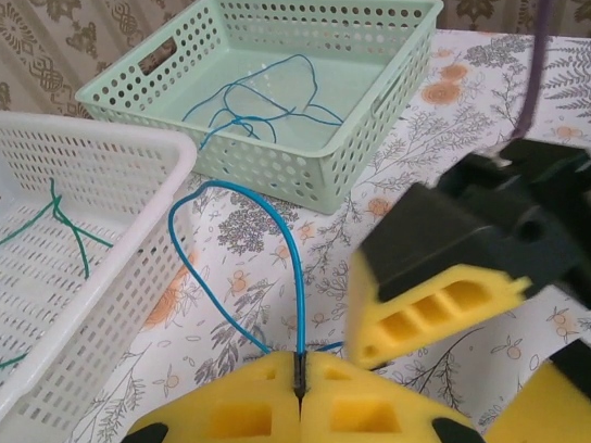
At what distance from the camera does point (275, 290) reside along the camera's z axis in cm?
34.4

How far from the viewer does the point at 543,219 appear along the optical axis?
0.338 ft

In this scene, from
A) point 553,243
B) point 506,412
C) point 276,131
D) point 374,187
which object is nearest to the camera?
point 553,243

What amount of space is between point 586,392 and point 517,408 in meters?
0.026

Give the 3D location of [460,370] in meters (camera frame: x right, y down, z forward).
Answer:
(0.106, 0.097, 0.274)

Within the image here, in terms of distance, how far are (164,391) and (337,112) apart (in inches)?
13.04

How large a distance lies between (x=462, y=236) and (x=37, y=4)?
1.921 ft

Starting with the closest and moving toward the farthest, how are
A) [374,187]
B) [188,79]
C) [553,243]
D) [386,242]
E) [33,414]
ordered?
[553,243] < [386,242] < [33,414] < [374,187] < [188,79]

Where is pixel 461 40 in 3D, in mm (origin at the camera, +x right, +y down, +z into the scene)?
(204, -223, 518)

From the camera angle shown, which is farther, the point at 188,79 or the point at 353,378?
the point at 188,79

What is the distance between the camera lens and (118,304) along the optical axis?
0.970ft

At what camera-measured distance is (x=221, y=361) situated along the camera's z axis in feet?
1.032

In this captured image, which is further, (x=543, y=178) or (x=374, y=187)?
(x=374, y=187)

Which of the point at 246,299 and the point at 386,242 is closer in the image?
the point at 386,242

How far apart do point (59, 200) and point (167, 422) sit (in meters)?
0.444

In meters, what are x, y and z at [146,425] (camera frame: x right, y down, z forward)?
(-0.023, 0.031, 0.064)

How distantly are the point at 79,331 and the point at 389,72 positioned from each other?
12.23 inches

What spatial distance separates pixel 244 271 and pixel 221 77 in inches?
13.07

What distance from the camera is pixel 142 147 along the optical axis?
34.9 centimetres

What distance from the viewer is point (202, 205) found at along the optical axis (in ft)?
1.408

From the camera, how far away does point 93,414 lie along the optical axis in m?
0.309

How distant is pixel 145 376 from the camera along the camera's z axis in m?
0.320

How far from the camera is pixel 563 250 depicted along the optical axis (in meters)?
0.105
